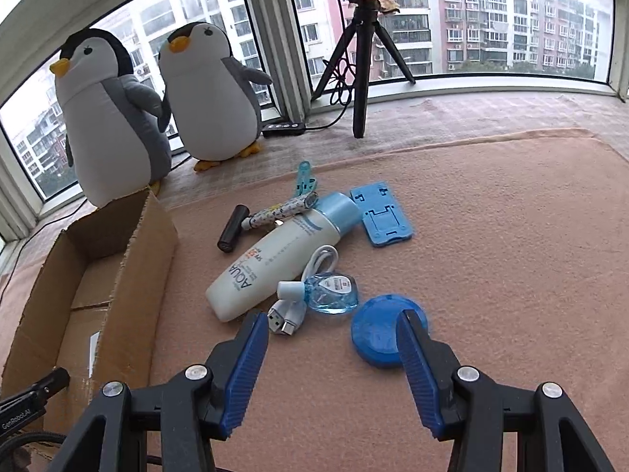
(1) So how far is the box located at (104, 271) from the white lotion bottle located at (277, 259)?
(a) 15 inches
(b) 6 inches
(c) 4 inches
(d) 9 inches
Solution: (d)
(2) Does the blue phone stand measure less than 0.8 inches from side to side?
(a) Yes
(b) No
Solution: (b)
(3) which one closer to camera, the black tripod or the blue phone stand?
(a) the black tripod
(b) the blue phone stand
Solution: (b)
